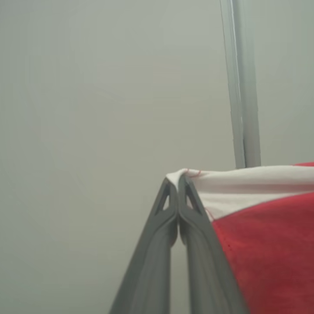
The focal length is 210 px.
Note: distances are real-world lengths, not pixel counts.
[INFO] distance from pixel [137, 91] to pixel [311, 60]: 0.420 m.
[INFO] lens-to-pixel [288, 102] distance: 0.491 m.
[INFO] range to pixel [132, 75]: 0.445 m.
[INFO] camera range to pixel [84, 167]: 0.437 m.
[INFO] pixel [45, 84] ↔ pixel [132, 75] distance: 0.159 m.
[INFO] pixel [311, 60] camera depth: 0.476 m.
